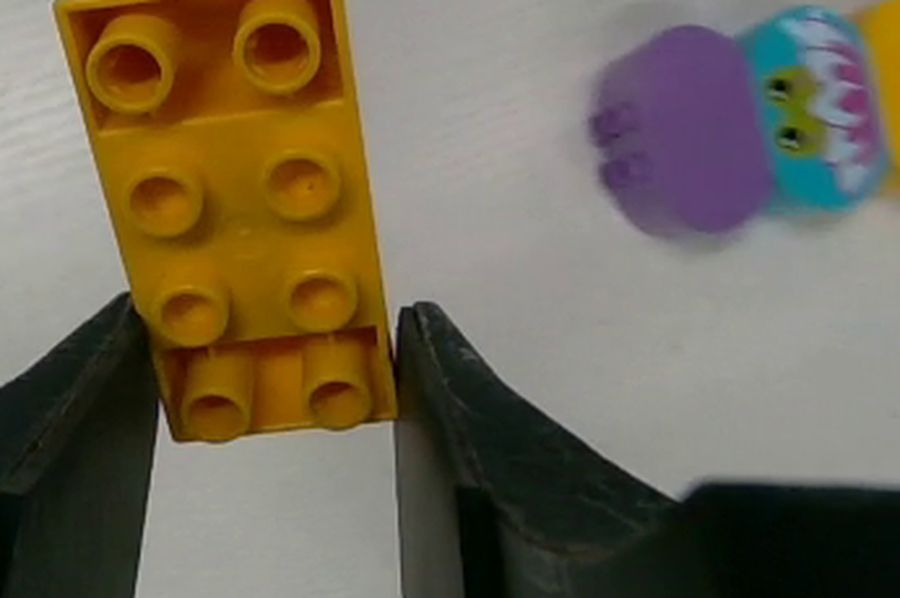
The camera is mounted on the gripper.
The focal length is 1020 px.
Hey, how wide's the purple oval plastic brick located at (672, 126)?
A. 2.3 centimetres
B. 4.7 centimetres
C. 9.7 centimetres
B
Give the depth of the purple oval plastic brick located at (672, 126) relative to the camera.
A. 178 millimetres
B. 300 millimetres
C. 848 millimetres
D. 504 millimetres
B
